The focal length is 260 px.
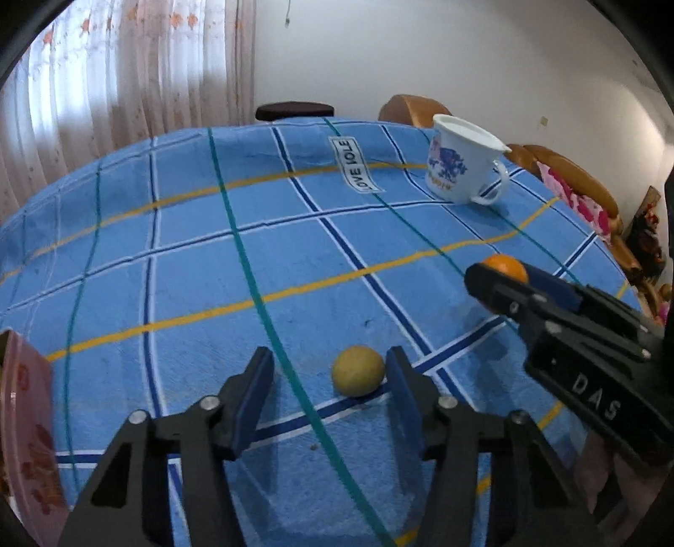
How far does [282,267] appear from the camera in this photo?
179 millimetres

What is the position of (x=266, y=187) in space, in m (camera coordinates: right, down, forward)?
(-0.067, -0.106, 0.252)

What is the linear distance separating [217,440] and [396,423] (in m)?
0.09

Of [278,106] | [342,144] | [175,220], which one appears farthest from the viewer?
[278,106]

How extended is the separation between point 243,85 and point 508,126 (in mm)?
2471

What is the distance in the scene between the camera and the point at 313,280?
0.17 metres

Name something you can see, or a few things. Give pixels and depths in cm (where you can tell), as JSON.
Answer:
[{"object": "white mug", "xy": [459, 166], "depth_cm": 24.8}, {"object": "small yellow fruit", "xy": [358, 370], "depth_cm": 11.4}, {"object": "pink lid", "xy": [25, 425]}, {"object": "orange", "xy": [506, 265], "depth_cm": 11.8}, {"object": "blue checked cloth", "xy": [202, 269], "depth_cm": 17.1}]

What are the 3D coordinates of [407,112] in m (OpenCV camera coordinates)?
(0.386, -0.872, 1.017)

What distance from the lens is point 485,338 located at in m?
0.15

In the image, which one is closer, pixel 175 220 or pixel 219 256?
pixel 219 256

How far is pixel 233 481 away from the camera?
8.7 centimetres

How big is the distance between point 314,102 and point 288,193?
2.26 m

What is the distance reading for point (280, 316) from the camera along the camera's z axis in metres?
0.15

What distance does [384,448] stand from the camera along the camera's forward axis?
0.11m

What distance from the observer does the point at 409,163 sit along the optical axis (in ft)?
1.04

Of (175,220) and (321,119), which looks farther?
(321,119)

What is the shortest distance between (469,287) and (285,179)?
22.1 centimetres

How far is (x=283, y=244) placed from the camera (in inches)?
7.73
